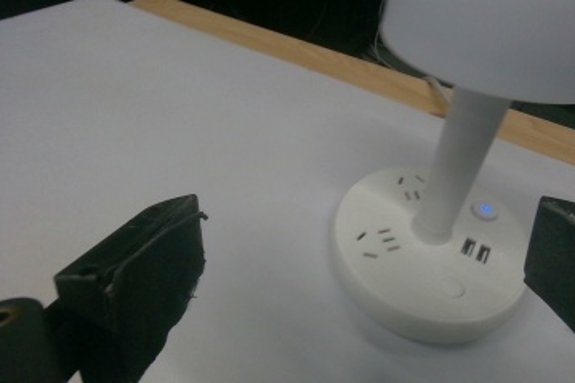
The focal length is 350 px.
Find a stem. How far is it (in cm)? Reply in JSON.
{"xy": [460, 159], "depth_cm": 15.8}
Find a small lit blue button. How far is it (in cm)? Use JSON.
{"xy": [484, 210], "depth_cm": 21.7}
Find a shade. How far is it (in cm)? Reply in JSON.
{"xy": [526, 42], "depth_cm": 9.5}
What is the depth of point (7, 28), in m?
0.42
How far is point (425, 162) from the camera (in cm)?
29.4
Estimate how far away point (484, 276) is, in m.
0.19
